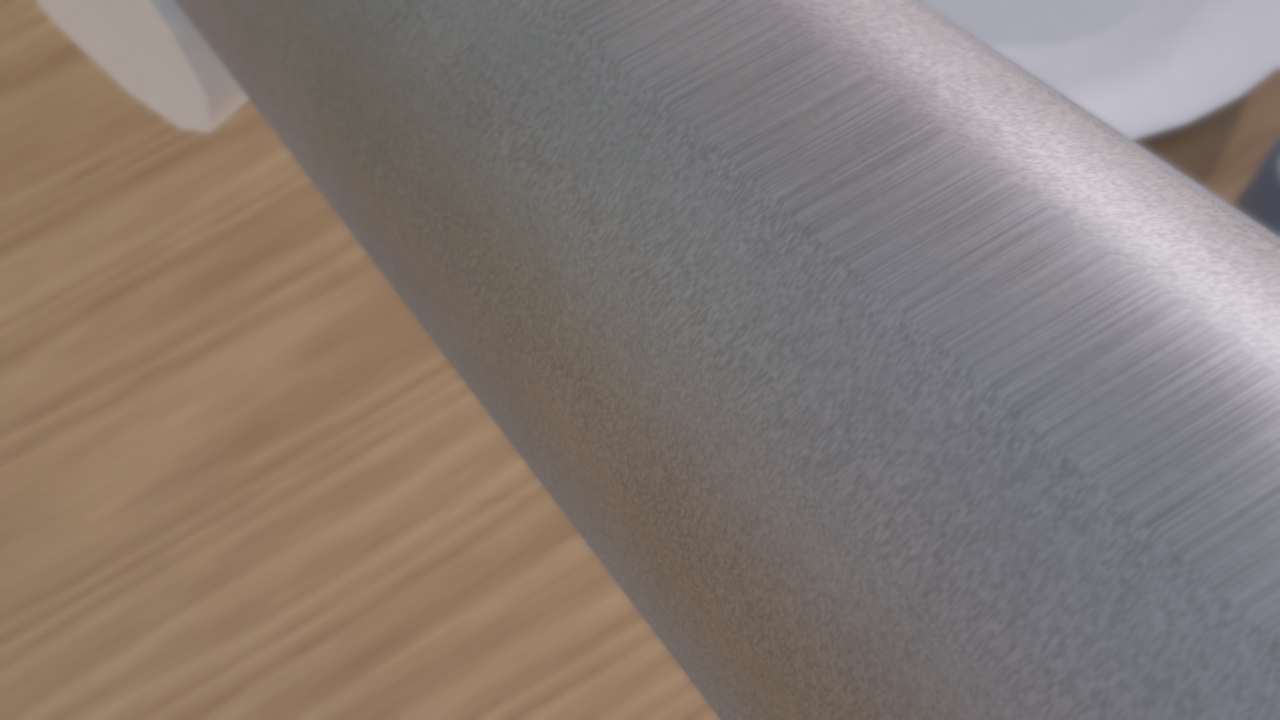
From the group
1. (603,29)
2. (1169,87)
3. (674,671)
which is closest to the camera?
(603,29)

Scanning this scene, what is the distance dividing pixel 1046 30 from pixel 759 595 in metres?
0.40

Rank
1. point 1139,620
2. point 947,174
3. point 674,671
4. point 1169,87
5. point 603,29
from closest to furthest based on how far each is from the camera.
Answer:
point 1139,620 → point 947,174 → point 603,29 → point 674,671 → point 1169,87

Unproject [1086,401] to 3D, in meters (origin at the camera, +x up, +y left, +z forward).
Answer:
(-0.003, -0.034, 0.154)

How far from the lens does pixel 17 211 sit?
0.52m

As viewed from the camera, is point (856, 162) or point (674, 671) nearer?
point (856, 162)

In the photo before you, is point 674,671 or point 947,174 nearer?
point 947,174

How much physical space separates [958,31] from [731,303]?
52 mm

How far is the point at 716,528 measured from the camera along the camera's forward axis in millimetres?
176

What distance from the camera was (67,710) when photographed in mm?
477

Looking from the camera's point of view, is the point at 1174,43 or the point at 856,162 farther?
the point at 1174,43

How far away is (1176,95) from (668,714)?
0.20m

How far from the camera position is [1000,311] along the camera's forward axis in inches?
6.46

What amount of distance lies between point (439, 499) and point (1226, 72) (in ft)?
0.75

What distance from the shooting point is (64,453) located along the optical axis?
499 mm

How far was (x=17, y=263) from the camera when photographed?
51.7 cm

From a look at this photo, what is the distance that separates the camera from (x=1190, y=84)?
1.702 feet

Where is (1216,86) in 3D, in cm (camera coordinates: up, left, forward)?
(7.0, -14.7, 51.6)

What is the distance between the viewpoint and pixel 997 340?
0.16m

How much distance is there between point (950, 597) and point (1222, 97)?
0.39m

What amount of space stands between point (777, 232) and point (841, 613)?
38 mm

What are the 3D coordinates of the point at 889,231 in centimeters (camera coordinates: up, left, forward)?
(1.1, -2.2, 17.5)

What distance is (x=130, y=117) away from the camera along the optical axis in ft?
1.75
